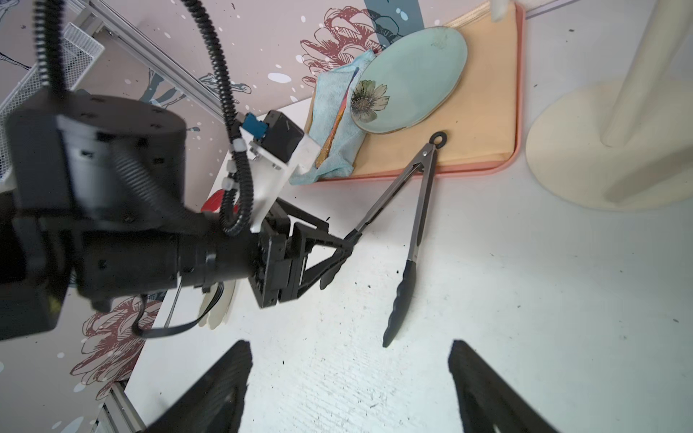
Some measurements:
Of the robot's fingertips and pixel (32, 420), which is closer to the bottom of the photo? Pixel (32, 420)
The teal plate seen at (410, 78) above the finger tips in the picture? Yes
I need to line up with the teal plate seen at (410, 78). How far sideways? 10.1 cm to the right
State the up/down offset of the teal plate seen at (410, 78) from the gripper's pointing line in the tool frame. 9.5 cm up
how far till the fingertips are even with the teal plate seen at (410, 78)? About 39.6 cm
